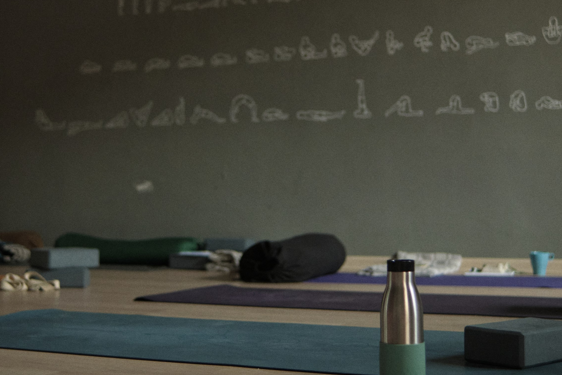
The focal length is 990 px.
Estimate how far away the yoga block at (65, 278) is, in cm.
404.5
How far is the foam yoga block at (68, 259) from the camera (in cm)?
411.4
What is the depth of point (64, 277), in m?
4.01
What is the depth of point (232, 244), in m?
5.33
